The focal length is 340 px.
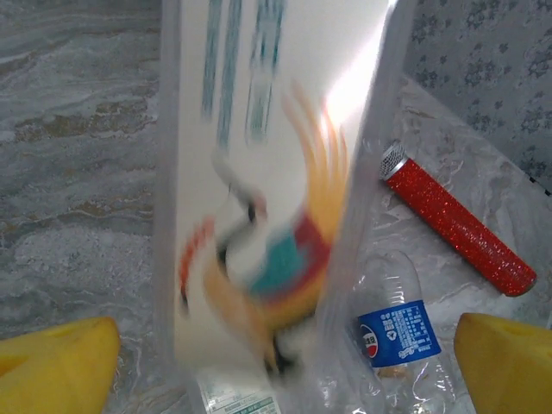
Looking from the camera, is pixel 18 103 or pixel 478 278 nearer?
pixel 18 103

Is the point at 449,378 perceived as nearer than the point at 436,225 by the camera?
Yes

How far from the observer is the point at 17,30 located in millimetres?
356

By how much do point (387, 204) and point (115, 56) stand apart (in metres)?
0.352

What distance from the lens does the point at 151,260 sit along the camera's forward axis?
0.285m

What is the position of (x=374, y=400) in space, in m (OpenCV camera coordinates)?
(0.079, 0.162, 0.282)

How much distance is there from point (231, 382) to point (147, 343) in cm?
8.5

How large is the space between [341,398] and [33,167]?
32.7 cm

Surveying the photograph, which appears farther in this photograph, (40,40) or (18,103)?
(40,40)

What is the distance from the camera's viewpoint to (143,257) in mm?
284

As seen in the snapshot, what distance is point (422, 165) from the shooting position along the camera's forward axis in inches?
17.32

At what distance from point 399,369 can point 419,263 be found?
131 millimetres

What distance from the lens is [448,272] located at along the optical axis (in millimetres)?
369

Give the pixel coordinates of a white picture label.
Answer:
(259, 173)

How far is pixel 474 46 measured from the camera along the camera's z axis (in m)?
0.521

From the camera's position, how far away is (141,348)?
9.95 inches

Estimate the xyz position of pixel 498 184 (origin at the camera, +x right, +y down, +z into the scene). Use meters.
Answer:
(0.304, -0.033, 0.468)

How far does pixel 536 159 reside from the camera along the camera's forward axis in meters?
0.551
